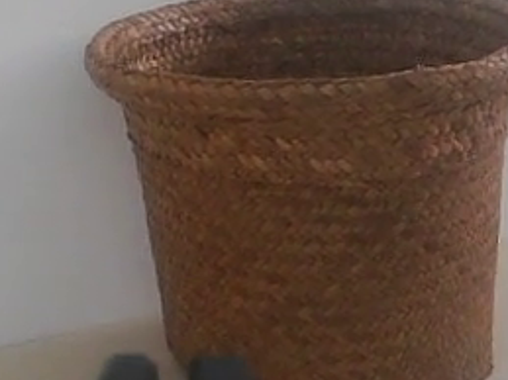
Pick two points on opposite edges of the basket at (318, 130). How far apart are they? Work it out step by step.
True size ≈ 19.6 cm
Opposite edges: (155, 257), (503, 154)
Size in pixels = √((503 − 155)² + (257 − 154)²) = 363 px
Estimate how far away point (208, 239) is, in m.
0.50
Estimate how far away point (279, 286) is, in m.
0.49
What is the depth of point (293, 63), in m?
0.63
